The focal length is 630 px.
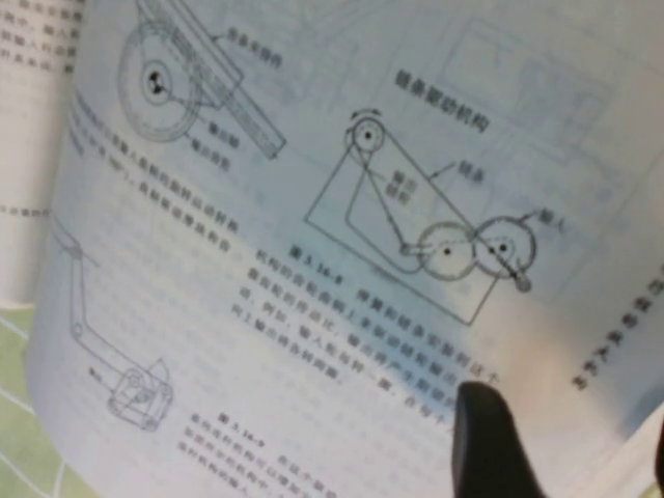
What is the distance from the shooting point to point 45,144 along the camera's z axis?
187mm

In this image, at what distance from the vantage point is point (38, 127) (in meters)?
0.184

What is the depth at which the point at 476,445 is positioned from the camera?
9.3 centimetres

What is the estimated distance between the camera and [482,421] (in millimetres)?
99

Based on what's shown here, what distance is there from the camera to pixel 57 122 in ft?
0.606

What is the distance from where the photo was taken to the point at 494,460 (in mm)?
89

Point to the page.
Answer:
(311, 258)

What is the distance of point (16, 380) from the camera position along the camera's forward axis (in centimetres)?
29.4

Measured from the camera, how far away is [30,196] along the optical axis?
0.193 metres
